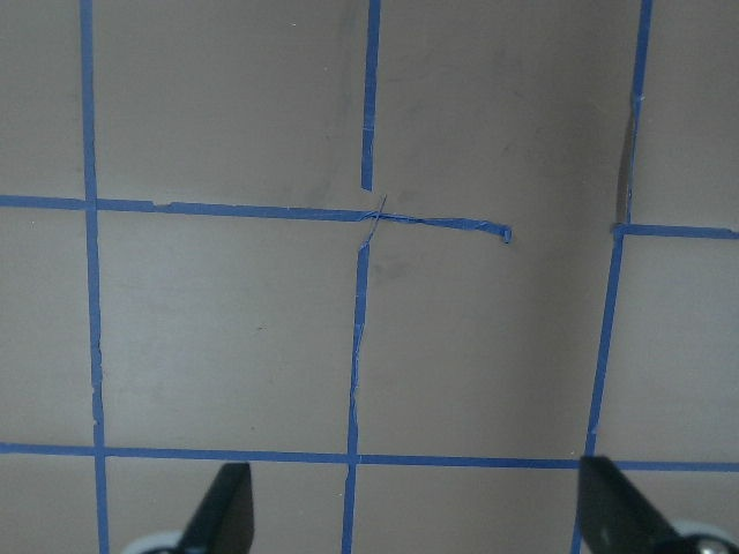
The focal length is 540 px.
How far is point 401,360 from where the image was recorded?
1.677 feet

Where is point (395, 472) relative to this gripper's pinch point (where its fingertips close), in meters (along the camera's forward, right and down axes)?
(0.371, 0.012, 0.134)

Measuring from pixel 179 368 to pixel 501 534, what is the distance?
363 mm

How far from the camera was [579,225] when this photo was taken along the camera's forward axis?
495mm

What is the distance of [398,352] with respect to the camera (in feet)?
1.67

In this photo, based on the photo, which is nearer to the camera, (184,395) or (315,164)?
(315,164)

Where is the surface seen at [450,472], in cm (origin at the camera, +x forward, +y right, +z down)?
(53.3, 8.0, 19.3)

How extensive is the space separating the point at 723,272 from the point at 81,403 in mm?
622

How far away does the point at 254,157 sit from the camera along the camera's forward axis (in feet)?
1.55

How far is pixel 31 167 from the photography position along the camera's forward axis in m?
0.47

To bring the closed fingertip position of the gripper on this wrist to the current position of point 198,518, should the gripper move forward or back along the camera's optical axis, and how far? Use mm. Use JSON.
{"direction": "back", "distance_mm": 45}

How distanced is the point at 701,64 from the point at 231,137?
16.58 inches

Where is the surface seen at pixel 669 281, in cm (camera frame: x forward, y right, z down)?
(50.7, 28.3, 0.2)

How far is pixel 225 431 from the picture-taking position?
0.52 m

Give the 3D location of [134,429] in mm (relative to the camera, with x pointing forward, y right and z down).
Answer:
(513, -227, 145)

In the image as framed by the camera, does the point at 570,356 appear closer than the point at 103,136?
No

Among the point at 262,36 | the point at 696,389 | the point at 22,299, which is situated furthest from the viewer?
the point at 696,389

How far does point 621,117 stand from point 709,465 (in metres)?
0.36

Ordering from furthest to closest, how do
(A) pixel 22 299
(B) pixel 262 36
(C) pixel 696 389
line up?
(C) pixel 696 389, (A) pixel 22 299, (B) pixel 262 36

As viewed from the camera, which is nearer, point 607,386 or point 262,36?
point 262,36

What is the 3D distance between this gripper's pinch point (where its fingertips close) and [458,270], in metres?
0.35

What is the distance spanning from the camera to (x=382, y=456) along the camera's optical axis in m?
0.53

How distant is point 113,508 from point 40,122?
369mm

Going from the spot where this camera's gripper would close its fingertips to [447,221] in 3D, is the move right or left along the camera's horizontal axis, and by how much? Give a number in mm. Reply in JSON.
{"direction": "right", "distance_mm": 58}

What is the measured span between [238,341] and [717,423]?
1.578ft

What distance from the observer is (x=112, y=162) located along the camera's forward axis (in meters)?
0.47

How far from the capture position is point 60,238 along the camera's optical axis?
1.573 feet
